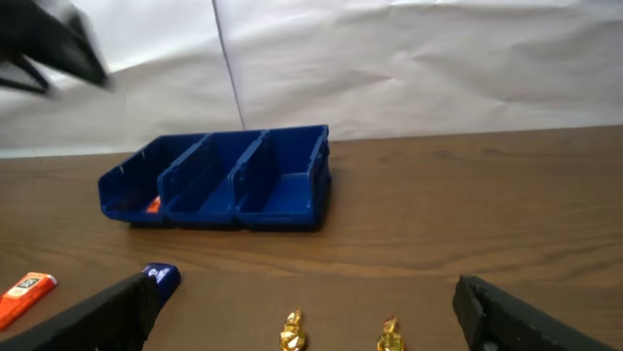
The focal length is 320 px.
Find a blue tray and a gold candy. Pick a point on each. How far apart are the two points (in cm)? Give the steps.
Blue tray: pixel (230, 178), depth ≈ 39.0 cm
Gold candy: pixel (387, 336), depth ≈ 25.3 cm
Gap across the image ≈ 20.3 cm
Depth gap = 39.0 − 25.3 = 13.7 cm
Straight-line distance = √(gap across the image² + depth gap²) = √(20.3² + 13.7²) = 24.5 cm
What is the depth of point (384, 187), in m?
0.458
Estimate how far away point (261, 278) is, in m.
0.342
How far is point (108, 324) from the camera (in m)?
0.074
